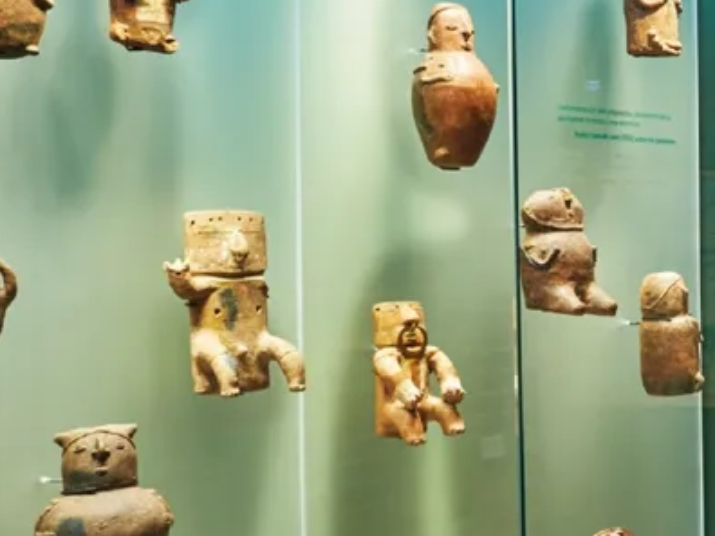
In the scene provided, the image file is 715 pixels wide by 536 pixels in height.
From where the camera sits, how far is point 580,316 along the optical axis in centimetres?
344

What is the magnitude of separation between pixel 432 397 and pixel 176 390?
0.53m

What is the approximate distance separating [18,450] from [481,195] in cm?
108

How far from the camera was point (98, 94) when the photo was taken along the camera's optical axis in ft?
9.03

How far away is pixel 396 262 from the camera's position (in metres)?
3.16

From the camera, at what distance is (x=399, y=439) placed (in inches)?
123

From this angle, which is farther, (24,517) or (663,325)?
(663,325)

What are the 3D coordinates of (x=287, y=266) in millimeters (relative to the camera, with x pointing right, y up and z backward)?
(-130, 3, -3071)

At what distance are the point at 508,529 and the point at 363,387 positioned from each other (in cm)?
40

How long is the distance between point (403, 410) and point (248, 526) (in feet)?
1.19

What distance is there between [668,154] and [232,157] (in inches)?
47.4

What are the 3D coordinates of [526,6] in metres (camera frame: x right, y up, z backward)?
(0.35, 0.54, -3.35)

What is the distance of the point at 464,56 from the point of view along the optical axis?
3127 millimetres

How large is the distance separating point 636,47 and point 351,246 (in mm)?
922

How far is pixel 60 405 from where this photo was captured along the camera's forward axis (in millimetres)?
2677

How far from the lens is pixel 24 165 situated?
2.62m

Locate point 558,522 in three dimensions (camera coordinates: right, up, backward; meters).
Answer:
(0.42, -0.53, -3.37)

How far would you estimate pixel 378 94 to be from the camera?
10.4 ft

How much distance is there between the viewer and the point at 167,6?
274 centimetres

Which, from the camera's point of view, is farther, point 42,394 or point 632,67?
point 632,67
